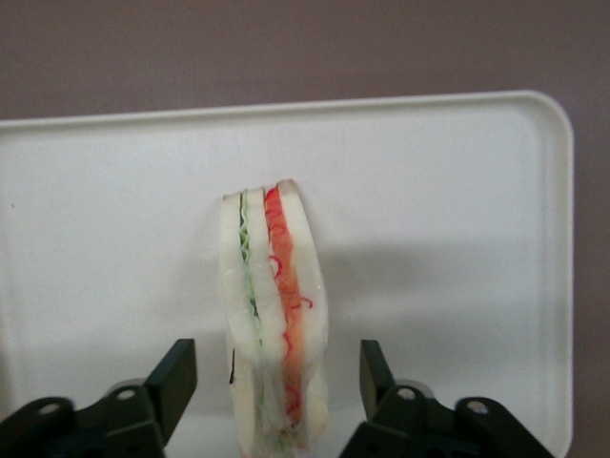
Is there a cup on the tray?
No, there isn't.

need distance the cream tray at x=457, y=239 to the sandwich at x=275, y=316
5.5 inches

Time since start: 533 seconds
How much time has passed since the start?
533 seconds

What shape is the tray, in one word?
Rectangular

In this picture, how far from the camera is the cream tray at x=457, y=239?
9.8 inches

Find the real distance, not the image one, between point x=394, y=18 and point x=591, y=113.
5.8 inches

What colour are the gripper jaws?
Black

